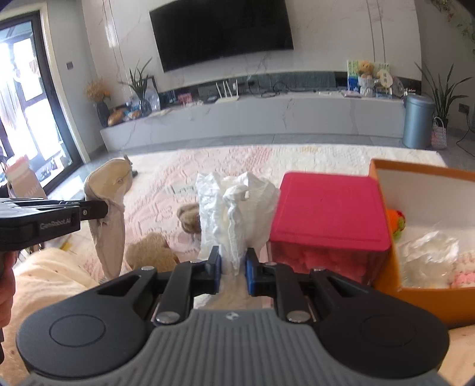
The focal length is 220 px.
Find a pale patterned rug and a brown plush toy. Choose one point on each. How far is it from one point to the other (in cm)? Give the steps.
Pale patterned rug: at (152, 204), depth: about 49.3 cm
Brown plush toy: at (188, 213), depth: about 33.0 cm
Gap in the image plane: about 12.3 cm
Depth gap = 49.3 - 33.0 = 16.3 cm
Total distance = sqrt(gap in the image plane^2 + depth gap^2) = sqrt(12.3^2 + 16.3^2) = 20.4 cm
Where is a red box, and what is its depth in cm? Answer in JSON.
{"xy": [329, 221], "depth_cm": 19.6}
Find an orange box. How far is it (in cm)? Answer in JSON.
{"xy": [424, 193], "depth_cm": 25.5}
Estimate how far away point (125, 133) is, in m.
2.167
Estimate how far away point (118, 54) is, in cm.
181.3
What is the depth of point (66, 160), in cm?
233.6
